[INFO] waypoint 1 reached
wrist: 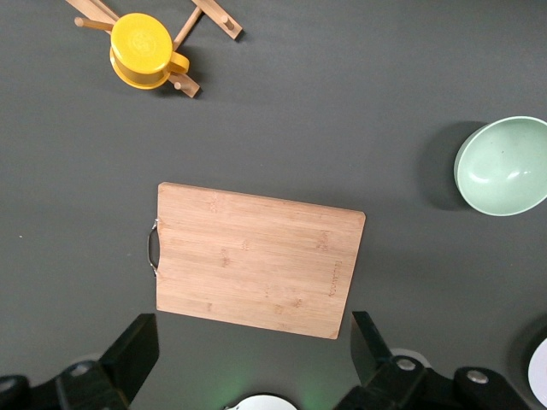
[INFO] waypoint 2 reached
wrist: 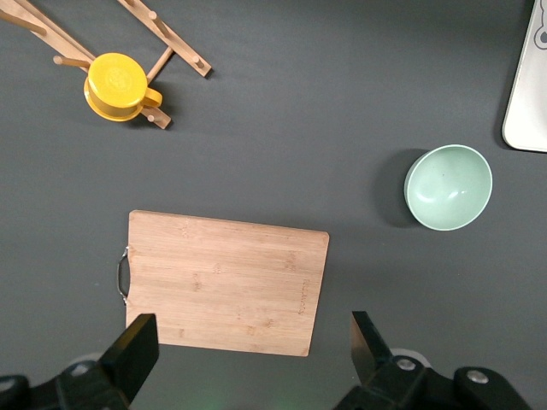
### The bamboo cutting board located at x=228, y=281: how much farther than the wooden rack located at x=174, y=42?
It's 103 millimeters farther away.

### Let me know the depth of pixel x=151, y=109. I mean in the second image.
It's about 485 millimeters away.

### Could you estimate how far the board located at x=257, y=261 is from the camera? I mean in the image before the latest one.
554 millimeters.

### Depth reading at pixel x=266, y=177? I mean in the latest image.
I'd say 546 millimeters.

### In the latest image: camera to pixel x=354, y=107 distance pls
527 millimeters from the camera.

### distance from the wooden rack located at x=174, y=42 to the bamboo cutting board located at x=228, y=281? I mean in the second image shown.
The distance is about 381 millimeters.

